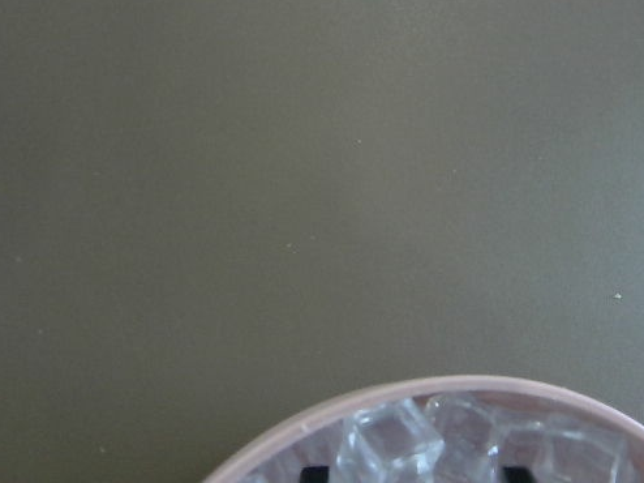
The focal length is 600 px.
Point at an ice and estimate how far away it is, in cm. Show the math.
Pixel: (393, 444)
Opposite edges: (343, 441), (442, 441)
Size in the image = 442 - 343 = 99 px
Actual size: about 2.8 cm
Depth = focal length * actual size / size in the image = 600 * 2.8 / 99 = 17.0 cm
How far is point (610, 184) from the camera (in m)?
0.287
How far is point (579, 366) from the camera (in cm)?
26.8
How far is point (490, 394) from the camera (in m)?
0.162
